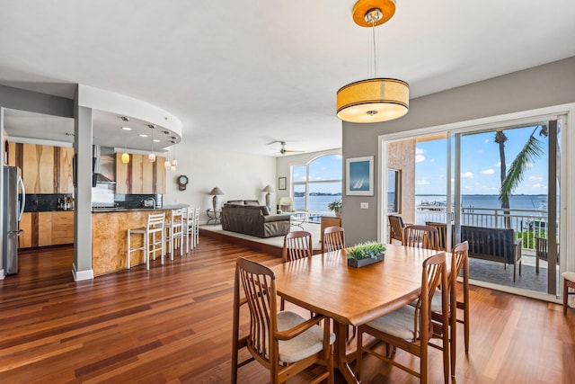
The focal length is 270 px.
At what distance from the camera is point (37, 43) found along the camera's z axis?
8.79 feet

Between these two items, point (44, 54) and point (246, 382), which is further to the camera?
point (44, 54)

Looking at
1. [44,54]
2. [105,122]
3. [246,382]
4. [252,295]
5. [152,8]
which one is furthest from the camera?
[105,122]

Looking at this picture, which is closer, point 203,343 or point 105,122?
point 203,343

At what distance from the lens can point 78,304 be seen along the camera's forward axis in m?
3.03

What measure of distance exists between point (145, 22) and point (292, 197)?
28.8 ft

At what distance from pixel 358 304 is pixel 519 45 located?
303 centimetres

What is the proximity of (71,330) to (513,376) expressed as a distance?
139 inches

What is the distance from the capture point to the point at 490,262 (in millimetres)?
4043

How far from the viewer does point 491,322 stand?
8.61ft

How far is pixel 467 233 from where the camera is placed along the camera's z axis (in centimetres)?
375

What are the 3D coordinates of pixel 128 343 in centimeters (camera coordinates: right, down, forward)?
(-132, 125, 226)

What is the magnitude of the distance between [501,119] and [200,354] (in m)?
4.09

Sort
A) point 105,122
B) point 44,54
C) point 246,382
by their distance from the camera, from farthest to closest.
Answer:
point 105,122
point 44,54
point 246,382

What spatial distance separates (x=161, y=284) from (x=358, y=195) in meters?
3.34

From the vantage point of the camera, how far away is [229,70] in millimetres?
3279

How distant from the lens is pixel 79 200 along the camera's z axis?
374 centimetres

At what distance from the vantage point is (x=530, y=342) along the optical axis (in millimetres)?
2281

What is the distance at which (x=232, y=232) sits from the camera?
741 cm

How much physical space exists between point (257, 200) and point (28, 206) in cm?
645

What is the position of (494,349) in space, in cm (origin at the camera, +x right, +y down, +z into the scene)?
(165, 125, 218)

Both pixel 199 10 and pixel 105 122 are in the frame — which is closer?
pixel 199 10

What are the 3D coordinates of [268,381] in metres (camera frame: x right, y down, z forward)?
(-0.13, 1.26, 1.83)
